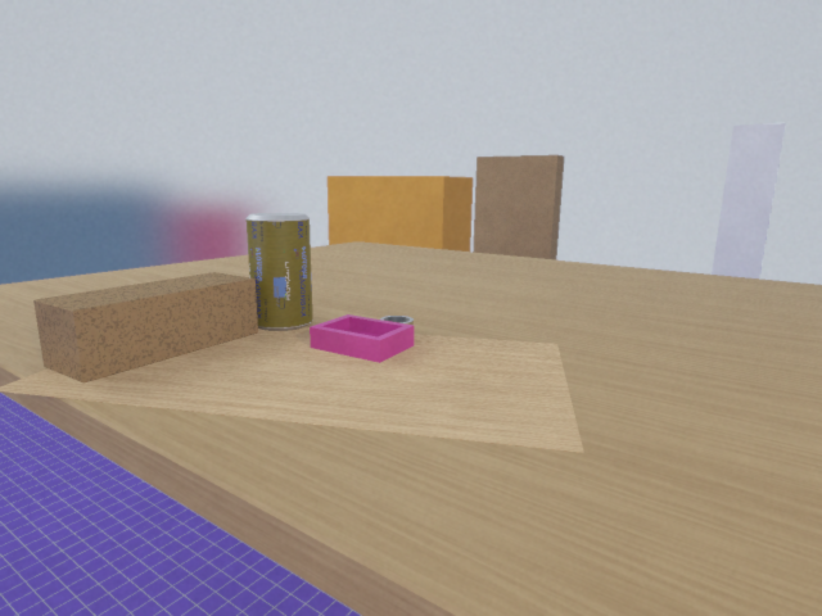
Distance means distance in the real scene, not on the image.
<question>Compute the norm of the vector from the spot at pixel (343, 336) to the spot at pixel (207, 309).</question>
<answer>13.4 centimeters.</answer>
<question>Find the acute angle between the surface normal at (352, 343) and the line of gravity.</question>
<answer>89°.</answer>
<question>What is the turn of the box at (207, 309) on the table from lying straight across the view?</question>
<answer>57°.</answer>
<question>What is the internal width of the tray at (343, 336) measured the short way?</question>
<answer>4.5 centimeters.</answer>
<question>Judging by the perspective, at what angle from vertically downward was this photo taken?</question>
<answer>77°.</answer>
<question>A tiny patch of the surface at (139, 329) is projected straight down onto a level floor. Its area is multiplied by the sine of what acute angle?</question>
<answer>0°.</answer>
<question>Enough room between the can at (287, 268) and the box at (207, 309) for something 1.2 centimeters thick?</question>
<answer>No.</answer>
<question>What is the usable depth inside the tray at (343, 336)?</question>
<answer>1.3 centimeters.</answer>
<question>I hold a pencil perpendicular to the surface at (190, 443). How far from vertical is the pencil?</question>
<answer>0°.</answer>
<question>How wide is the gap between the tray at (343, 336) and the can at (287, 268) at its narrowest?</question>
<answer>5.1 centimeters.</answer>
